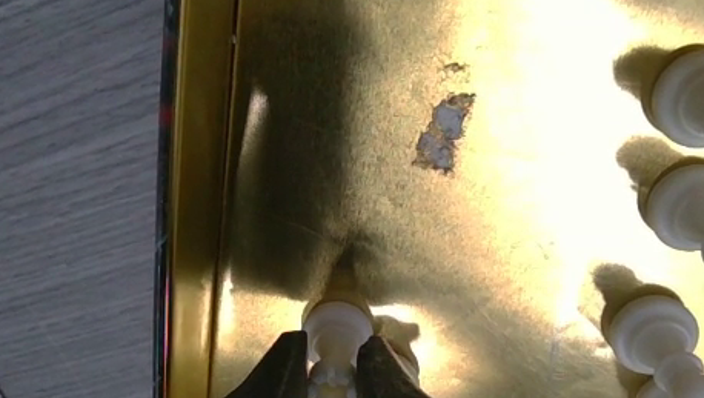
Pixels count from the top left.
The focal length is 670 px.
Q1. As seen in the photo, which lies farther from the camera: the surface at (205, 354) or the surface at (302, 29)?
A1. The surface at (205, 354) is more distant.

Q2. Which one is closer up, the surface at (28, 257) or the surface at (566, 108)?
A2. The surface at (566, 108) is the nearer one.

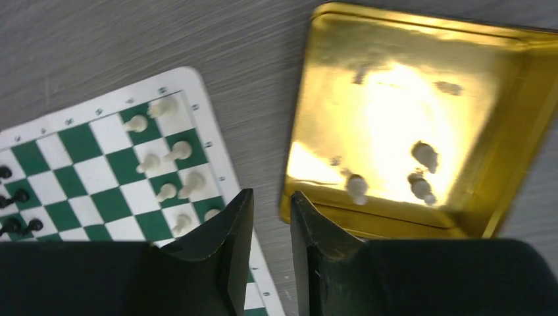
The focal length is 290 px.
Q3. As seen in the photo, which lies farther from the camera: the surface at (160, 23) or the surface at (25, 206)?
A3. The surface at (25, 206) is more distant.

Q4. Which one is closer up, the surface at (320, 20) or the surface at (102, 59)?
A4. The surface at (320, 20) is the nearer one.

